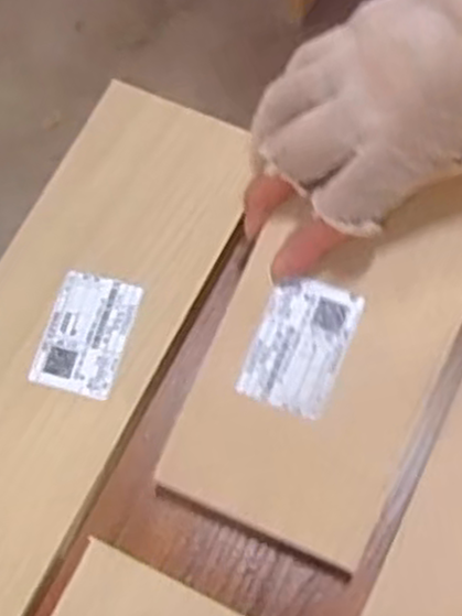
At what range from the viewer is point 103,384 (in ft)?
1.289

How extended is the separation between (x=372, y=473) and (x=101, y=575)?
12.7cm

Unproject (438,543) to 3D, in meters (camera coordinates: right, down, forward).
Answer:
(0.091, 0.104, 0.367)

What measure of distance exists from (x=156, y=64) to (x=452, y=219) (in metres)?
0.887

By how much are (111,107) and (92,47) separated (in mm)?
789

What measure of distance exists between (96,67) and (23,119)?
0.126 m

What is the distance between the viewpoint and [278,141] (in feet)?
1.250

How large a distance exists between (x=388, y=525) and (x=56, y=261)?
0.203 meters

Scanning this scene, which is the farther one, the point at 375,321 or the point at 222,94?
the point at 222,94

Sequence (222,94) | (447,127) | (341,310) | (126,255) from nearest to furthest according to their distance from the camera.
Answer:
1. (447,127)
2. (341,310)
3. (126,255)
4. (222,94)

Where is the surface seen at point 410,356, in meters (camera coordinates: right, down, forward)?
(0.080, 0.022, 0.380)

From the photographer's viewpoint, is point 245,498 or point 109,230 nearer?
point 245,498

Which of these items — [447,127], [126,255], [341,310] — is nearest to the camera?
[447,127]

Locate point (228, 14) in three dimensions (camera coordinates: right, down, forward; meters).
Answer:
(-0.004, -0.398, 1.196)

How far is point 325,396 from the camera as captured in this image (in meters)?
0.375

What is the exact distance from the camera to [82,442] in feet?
1.252

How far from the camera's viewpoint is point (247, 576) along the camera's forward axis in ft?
1.212

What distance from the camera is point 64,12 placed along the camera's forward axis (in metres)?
1.196

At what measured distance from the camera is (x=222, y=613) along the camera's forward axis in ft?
1.157

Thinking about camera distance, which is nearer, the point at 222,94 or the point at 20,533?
the point at 20,533

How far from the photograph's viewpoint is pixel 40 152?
3.723 ft

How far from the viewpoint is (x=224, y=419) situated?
380mm

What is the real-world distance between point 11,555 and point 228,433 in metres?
0.112
